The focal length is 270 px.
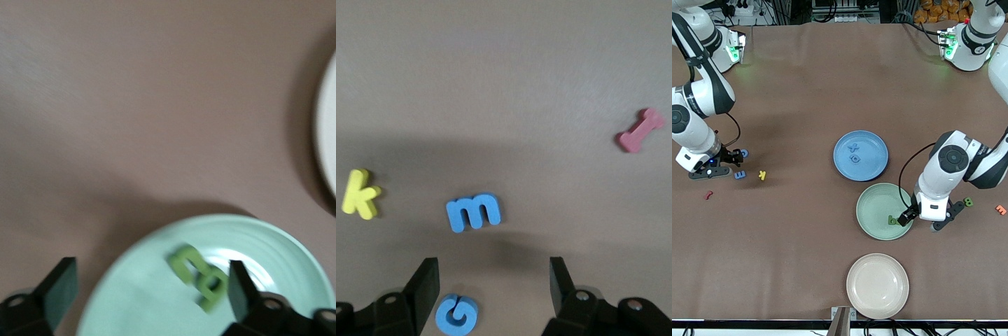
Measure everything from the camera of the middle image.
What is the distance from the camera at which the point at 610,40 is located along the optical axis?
18.6cm

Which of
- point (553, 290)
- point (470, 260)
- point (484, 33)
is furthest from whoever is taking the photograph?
point (470, 260)

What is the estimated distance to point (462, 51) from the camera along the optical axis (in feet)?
0.624

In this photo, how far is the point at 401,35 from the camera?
7.46 inches

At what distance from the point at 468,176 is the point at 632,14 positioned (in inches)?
6.37

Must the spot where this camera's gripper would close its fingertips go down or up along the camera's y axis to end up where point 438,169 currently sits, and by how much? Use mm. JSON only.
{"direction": "up", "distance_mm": 59}

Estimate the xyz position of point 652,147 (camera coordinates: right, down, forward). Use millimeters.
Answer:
(109, -15, 194)

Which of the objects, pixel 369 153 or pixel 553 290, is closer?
pixel 553 290

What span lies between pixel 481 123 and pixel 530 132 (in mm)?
36

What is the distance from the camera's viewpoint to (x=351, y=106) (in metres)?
0.198

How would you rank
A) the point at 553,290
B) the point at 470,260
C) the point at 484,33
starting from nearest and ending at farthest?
the point at 553,290 → the point at 484,33 → the point at 470,260

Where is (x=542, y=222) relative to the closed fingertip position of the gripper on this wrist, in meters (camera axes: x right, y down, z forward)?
(0.035, -0.019, 0.041)

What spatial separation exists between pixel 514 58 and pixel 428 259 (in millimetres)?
142

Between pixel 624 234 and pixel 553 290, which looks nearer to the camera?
pixel 553 290

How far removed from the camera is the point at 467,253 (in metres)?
0.210

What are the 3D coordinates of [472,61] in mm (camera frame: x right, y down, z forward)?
(-22, -75, 191)

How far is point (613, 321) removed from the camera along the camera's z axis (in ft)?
0.332

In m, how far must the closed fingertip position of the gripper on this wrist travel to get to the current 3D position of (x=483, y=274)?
0.054

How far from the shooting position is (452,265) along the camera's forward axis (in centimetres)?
21.2

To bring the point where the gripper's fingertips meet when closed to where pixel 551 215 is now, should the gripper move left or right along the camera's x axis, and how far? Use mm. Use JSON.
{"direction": "right", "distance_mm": 42}

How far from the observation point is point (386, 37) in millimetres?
190

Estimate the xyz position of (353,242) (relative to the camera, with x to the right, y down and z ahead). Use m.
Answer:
(-0.117, 0.058, 0.212)

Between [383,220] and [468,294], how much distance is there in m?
0.088

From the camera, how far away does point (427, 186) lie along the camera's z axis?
20.4cm

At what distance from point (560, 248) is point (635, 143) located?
95 mm
